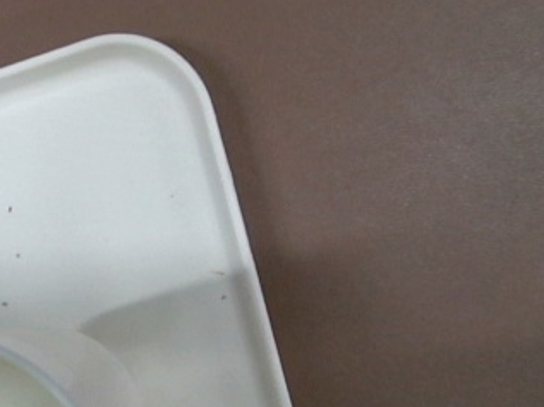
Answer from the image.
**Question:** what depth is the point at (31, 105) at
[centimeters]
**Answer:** 22.4

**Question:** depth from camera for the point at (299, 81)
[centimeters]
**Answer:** 22.5

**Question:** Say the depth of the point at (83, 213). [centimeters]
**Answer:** 22.3

